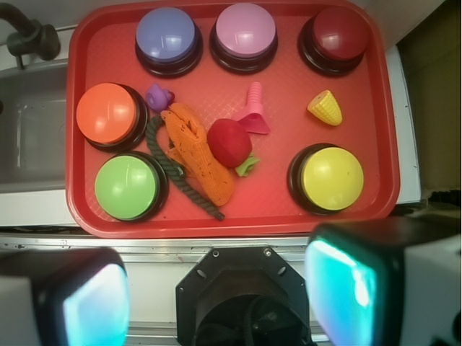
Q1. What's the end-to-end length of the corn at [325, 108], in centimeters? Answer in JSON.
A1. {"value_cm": 4.4}

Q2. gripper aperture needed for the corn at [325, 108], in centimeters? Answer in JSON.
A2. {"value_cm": 2.7}

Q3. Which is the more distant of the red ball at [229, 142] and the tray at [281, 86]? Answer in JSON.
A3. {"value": "tray"}

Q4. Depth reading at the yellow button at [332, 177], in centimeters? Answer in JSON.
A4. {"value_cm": 26.0}

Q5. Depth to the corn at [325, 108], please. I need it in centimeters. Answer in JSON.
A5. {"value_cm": 27.4}

